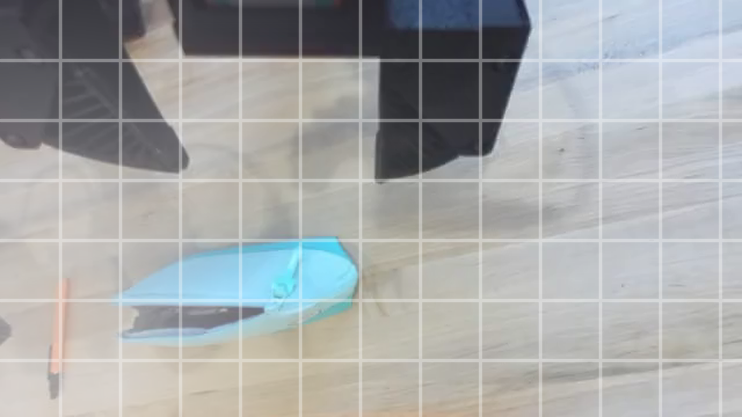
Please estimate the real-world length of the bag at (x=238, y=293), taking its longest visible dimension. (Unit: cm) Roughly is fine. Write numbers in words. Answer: Twenty-two centimetres.
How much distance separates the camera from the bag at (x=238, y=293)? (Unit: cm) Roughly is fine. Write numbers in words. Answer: Thirty-six centimetres.
